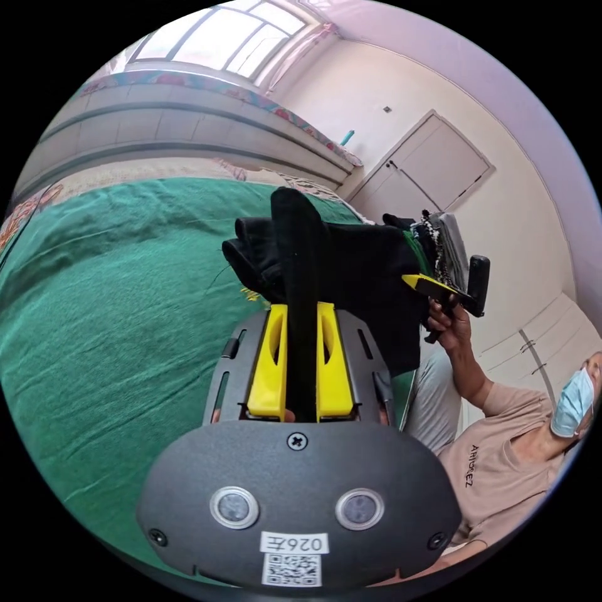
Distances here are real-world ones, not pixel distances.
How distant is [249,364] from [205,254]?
1.111 feet

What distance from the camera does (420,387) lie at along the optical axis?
49.3 cm

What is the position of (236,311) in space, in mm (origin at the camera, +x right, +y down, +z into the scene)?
(-116, 11, 296)

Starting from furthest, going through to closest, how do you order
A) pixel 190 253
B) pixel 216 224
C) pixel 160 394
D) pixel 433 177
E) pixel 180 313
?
1. pixel 433 177
2. pixel 216 224
3. pixel 190 253
4. pixel 180 313
5. pixel 160 394

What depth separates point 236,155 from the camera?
3.681 ft

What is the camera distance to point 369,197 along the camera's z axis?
2.586m

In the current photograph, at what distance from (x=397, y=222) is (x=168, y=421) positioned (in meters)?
1.146

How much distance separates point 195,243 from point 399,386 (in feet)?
2.159

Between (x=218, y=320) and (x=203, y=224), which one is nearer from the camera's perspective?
(x=218, y=320)

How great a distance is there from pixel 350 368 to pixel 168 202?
506 millimetres

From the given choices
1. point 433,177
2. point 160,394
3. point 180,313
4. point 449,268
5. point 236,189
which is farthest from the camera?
point 433,177

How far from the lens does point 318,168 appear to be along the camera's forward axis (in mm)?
2001

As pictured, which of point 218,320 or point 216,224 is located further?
point 216,224

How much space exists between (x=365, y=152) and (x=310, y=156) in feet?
4.631

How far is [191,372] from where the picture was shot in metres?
0.205

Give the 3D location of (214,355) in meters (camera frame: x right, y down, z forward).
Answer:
(-0.129, 0.074, 0.235)

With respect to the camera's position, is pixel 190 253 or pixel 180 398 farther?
pixel 190 253

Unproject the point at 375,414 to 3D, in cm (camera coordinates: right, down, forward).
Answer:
(2.9, 4.4, 5.9)

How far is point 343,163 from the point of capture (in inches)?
85.36

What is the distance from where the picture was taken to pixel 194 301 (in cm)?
26.4

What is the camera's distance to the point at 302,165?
5.835 feet

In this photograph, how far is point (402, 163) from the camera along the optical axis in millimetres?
2046
